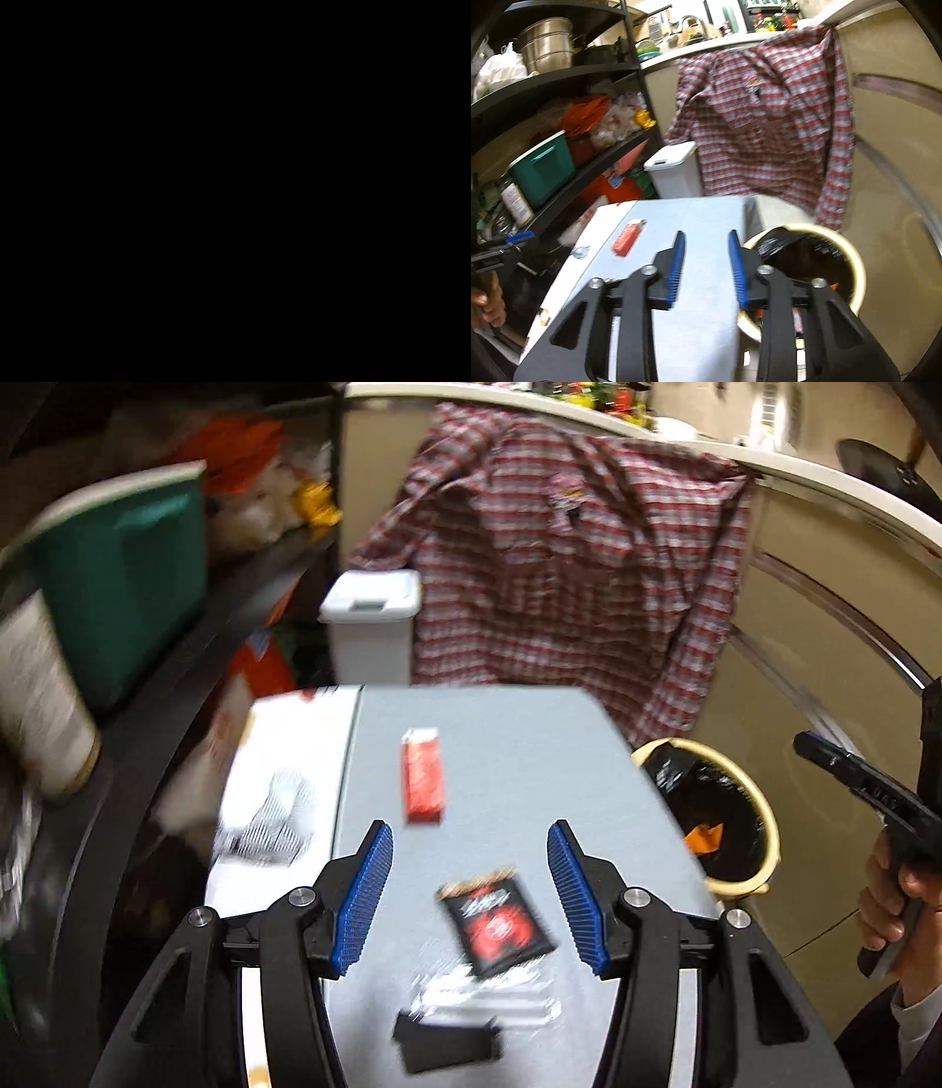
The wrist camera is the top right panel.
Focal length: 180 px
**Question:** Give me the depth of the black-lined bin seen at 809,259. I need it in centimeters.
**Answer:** In this image, the depth of the black-lined bin seen at 809,259 is roughly 36.3 cm.

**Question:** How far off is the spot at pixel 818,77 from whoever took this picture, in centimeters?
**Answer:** Seen from the camera, the spot at pixel 818,77 lies at a depth of 37.5 cm.

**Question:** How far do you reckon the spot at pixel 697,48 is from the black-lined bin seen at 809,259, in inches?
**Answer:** The real-world distance between the spot at pixel 697,48 and the black-lined bin seen at 809,259 is approximately 36.5 in.

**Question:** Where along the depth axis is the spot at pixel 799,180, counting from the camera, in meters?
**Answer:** Relative to the camera, the spot at pixel 799,180 sits at a depth of 0.762 m.

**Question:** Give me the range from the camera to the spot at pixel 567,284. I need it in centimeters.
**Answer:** The camera sees the spot at pixel 567,284 at a depth of 31.1 cm.

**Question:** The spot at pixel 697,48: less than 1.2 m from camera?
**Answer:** Yes

